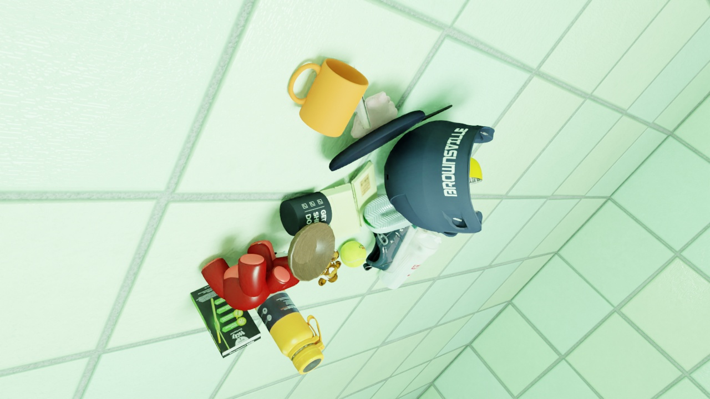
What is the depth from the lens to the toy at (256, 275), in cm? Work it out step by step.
Edges: (215, 293), (287, 256)
Actual size parallel to the image plane: about 15.9 cm
Size in pixels = sqrt((287 - 215)^2 + (293 - 256)^2) = 81 px
Focal length: about 510 px
Distance from the camera = focal length * actual size / size in pixels = 510 * 15.9 / 81 = 100.1 cm
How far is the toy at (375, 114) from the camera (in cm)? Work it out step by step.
Edges: (350, 133), (396, 107)
Actual size parallel to the image plane: about 9.4 cm
Size in pixels = sqrt((396 - 350)^2 + (133 - 107)^2) = 53 px
Distance from the camera = focal length * actual size / size in pixels = 510 * 9.4 / 53 = 90.5 cm
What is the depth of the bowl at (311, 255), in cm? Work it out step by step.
Edges: (311, 223), (311, 280)
Actual size parallel to the image plane: about 10.7 cm
Size in pixels = 280 - 223 = 57 px
Distance from the camera = focal length * actual size / size in pixels = 510 * 10.7 / 57 = 95.7 cm
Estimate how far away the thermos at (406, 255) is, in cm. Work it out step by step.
Edges: (428, 230), (390, 288)
Actual size parallel to the image plane: about 19.8 cm
Size in pixels = sqrt((428 - 390)^2 + (288 - 230)^2) = 69 px
Distance from the camera = focal length * actual size / size in pixels = 510 * 19.8 / 69 = 146.3 cm
